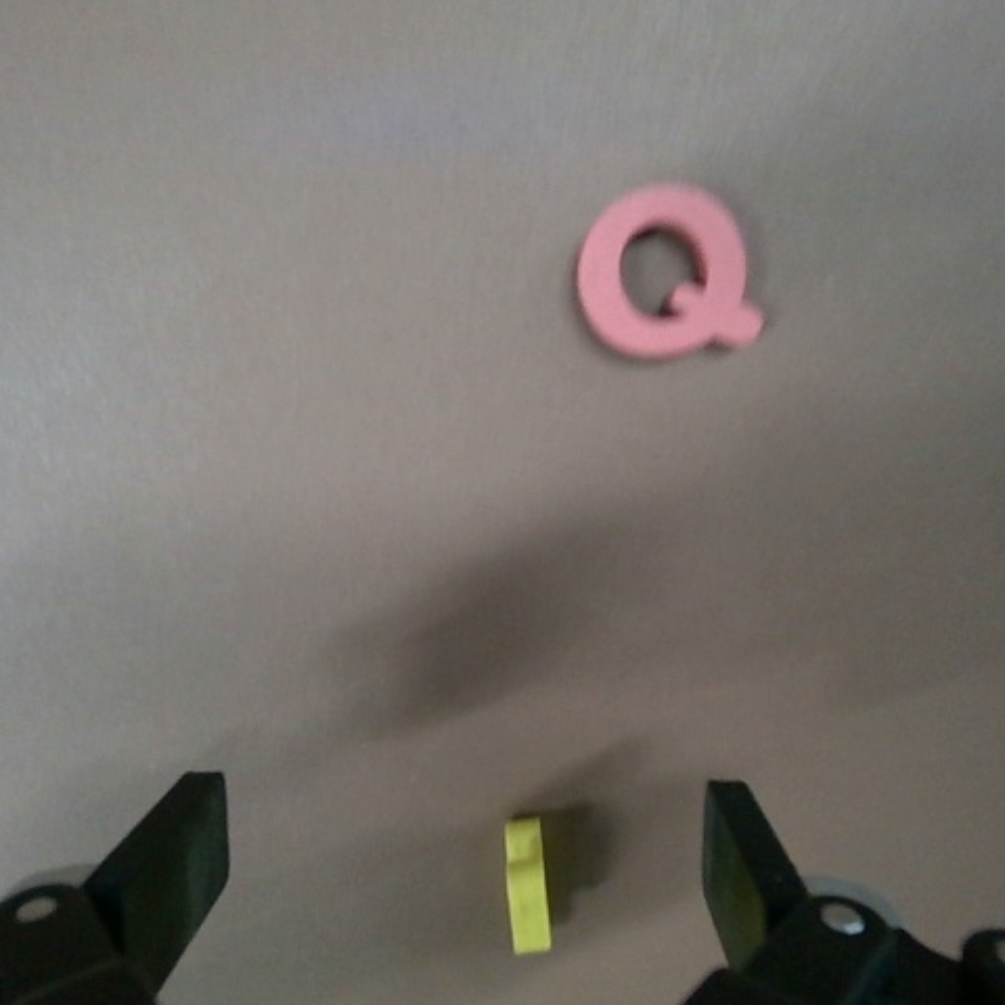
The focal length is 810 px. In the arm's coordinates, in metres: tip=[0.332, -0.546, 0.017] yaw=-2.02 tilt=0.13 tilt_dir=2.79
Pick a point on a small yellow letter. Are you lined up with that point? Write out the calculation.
Small yellow letter: at (528, 882)
Where the gripper would land: (471, 754)
Offset right in the image ≈ 0.013 m
Offset up in the image ≈ -0.023 m
Image right, in the arm's axes = (cos(yaw), sin(yaw)) = (cos(-2.02), sin(-2.02)) = (-0.434, -0.901)
Image up, in the arm's axes = (-sin(yaw), cos(yaw)) = (0.901, -0.434)
Move = offset right · image right + offset up · image up = 0.013 · (-0.434, -0.901) + (-0.023) · (0.901, -0.434) = (-0.026, -0.002) m
Target = tip + move = (0.332, -0.546) + (-0.026, -0.002) = (0.306, -0.548) m
Length of the move = √((-0.026)² + (-0.002)²) = 0.026 m
Lined up (within 0.02 m)? 0.026 ≥ 0.02, so no
